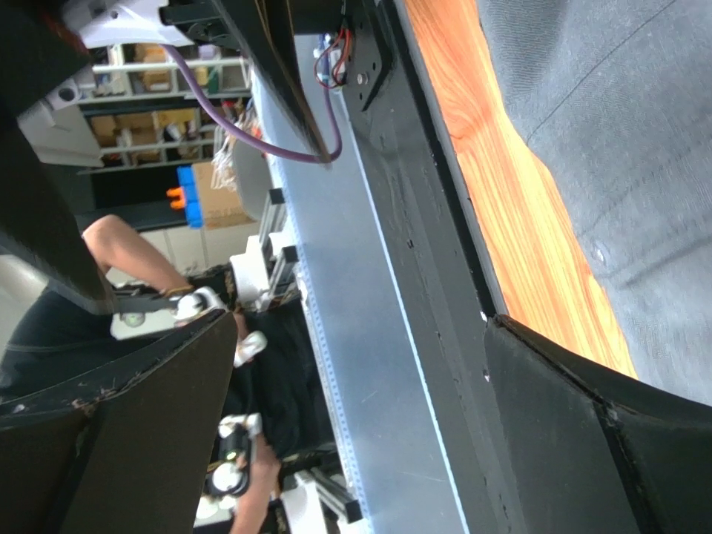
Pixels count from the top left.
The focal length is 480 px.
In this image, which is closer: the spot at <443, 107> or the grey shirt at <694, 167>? grey shirt at <694, 167>
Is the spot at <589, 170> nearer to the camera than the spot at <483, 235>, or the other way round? spot at <589, 170>
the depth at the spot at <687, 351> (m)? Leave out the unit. 0.173
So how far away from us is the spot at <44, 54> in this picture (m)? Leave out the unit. 0.158
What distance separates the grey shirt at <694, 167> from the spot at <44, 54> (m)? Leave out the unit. 0.210
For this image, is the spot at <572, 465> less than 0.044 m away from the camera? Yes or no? No
